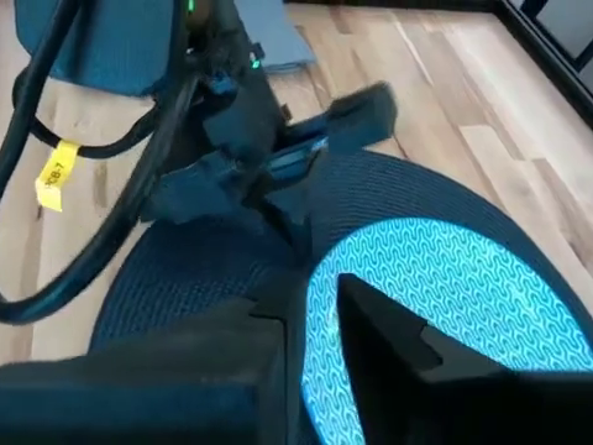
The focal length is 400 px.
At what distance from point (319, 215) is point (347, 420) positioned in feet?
0.507

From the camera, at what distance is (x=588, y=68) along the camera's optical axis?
2243mm

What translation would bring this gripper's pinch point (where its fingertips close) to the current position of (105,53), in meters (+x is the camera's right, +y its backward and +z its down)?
(-0.077, -0.033, -0.080)

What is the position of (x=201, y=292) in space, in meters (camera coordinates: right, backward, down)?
(-0.063, -0.267, 0.047)

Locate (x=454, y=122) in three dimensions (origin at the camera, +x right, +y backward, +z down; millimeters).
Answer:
(173, -443, -109)

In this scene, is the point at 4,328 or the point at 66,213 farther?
the point at 66,213

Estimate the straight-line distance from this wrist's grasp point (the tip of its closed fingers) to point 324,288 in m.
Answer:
0.176

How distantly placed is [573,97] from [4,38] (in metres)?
0.647

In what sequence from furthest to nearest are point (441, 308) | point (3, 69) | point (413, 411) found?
point (3, 69), point (441, 308), point (413, 411)

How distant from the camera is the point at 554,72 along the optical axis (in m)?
0.529

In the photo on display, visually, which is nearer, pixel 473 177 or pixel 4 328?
pixel 4 328

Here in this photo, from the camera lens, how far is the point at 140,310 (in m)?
0.254

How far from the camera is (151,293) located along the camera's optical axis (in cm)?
26.2

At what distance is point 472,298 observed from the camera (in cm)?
30.4

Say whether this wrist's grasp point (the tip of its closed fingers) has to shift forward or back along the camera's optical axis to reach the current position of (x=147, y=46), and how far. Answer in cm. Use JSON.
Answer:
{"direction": "forward", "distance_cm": 3.1}

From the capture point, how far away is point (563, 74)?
51.9cm

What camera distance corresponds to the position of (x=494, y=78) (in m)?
0.509

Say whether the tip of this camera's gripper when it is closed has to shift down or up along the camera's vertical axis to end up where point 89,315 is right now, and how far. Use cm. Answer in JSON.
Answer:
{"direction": "down", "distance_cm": 4.2}

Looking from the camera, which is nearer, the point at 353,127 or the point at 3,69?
the point at 353,127

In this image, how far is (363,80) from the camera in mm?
453

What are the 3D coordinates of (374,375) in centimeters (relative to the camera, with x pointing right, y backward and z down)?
(1.5, -7.6, 2.9)

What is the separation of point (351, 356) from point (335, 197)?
0.849 ft

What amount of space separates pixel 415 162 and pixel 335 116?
0.205 m

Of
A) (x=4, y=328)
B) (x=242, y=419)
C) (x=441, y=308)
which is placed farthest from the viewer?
(x=441, y=308)

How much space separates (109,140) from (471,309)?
0.322m

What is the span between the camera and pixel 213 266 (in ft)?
0.919

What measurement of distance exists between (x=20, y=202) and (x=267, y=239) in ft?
0.614
